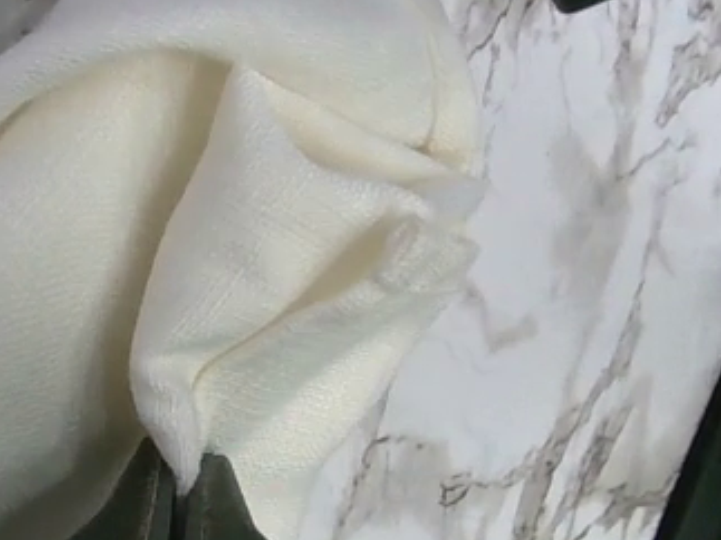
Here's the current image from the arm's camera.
The surface at [527, 465] lies at a distance from the surface at [396, 400] of about 0.067 meters.
The surface at [503, 146] lies at a distance from the surface at [516, 135] of about 0.008 meters.
The surface at [594, 346] lies at a distance from the surface at [717, 239] of about 0.099 meters.
The surface at [594, 346] sits 0.281 meters from the camera.
Looking through the camera, the surface at [717, 239] is about 0.351 meters away.
The scene depth at the surface at [527, 465] is 0.255 meters.
